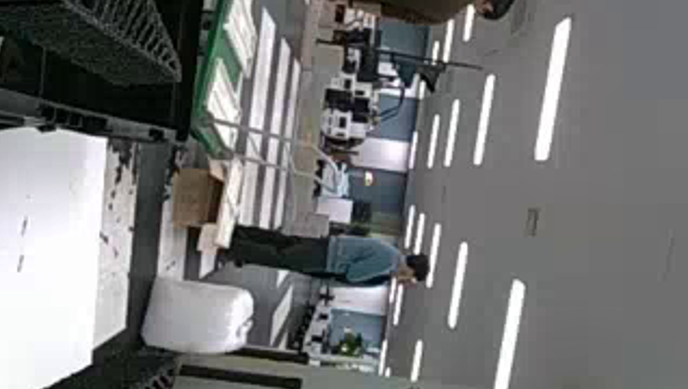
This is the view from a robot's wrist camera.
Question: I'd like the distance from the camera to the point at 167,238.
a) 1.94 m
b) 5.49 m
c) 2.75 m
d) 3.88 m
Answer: c

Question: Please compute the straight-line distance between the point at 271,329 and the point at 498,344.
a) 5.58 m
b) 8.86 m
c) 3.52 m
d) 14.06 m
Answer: c

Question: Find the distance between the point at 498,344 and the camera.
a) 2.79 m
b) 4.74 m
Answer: b

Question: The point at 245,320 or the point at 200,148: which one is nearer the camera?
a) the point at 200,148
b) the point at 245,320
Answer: b

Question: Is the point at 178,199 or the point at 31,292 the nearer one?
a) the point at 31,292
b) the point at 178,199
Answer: a

